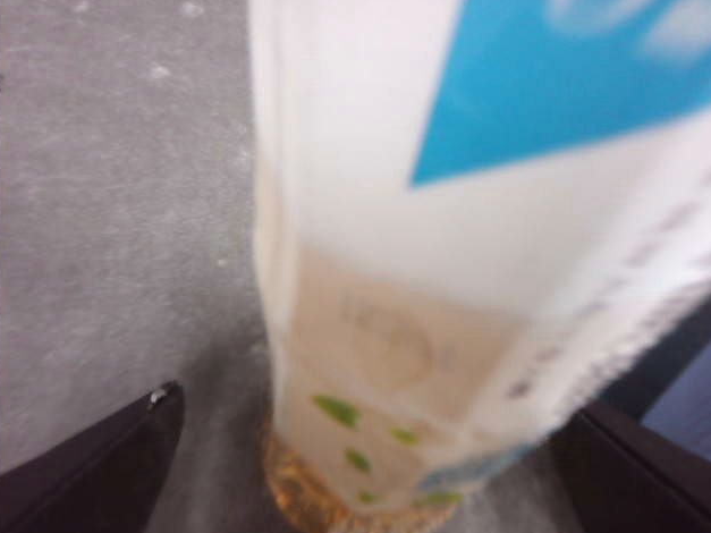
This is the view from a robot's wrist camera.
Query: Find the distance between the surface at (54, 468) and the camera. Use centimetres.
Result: 8.4cm.
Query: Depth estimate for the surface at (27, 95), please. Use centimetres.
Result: 25.5cm.
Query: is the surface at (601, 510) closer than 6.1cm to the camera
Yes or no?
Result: No.
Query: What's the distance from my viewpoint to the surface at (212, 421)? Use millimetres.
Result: 169mm.
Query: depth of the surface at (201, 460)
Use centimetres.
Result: 16.1cm.
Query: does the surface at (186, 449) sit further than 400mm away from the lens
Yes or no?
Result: No.
